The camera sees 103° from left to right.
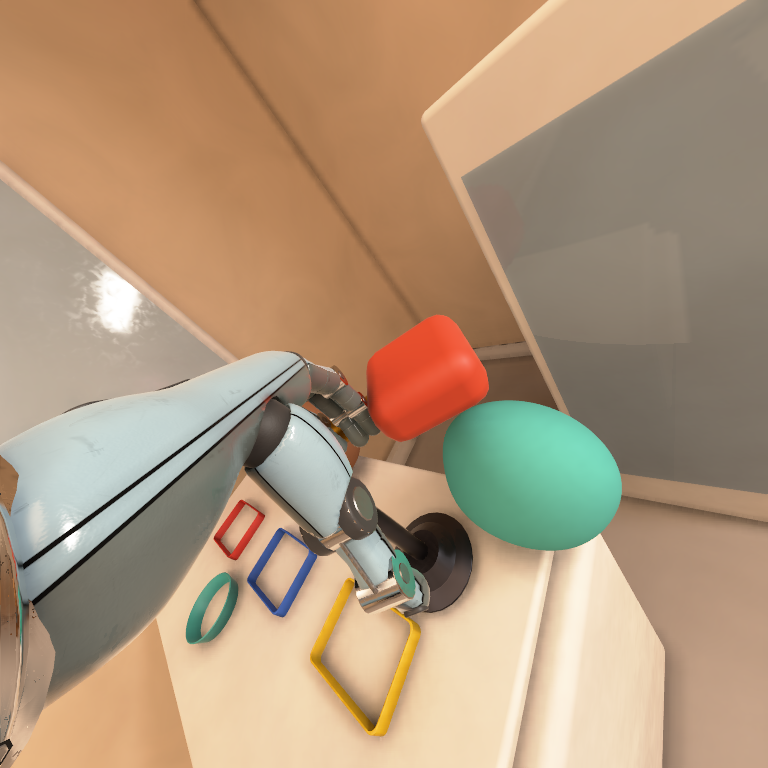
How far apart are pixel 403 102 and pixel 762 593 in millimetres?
1722

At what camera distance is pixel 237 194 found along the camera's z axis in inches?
46.63

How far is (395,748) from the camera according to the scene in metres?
0.32

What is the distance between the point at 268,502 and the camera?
782 mm

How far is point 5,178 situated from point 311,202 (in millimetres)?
952

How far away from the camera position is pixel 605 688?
372mm

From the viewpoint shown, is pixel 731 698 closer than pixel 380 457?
Yes

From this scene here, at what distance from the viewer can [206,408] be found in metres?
0.08

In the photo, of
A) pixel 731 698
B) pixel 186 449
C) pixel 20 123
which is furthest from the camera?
pixel 20 123

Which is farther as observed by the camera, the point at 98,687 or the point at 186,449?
the point at 98,687

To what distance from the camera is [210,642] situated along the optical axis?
580 millimetres

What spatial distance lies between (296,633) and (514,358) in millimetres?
1616

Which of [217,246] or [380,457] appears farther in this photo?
[380,457]

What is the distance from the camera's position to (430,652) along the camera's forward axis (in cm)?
36.0

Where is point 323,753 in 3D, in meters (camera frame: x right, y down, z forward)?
(-0.071, 0.433, 0.357)

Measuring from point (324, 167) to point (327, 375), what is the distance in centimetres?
156.0

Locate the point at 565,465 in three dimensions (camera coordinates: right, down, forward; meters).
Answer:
(0.152, 0.068, 0.255)

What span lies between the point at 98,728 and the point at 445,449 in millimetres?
1374

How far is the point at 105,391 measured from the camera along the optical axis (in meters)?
0.83

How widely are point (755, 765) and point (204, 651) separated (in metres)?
1.09

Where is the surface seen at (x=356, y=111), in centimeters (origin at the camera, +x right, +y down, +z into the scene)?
(-10.3, -102.2, 114.2)

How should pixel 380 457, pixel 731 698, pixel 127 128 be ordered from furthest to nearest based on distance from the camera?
pixel 380 457 → pixel 127 128 → pixel 731 698

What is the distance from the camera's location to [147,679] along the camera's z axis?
947mm
